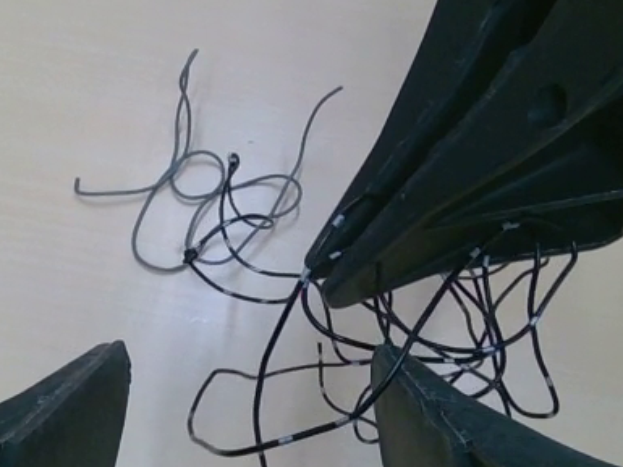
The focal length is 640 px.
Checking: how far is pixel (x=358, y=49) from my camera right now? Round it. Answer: 37 cm
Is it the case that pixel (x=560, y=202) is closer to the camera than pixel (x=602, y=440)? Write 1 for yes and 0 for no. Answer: 1
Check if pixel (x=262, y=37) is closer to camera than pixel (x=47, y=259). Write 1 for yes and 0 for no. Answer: 0
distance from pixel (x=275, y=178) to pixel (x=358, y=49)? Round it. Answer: 10 cm
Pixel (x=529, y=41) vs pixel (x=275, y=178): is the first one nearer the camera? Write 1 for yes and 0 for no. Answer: 1
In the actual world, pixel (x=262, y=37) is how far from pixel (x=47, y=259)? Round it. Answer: 17 cm
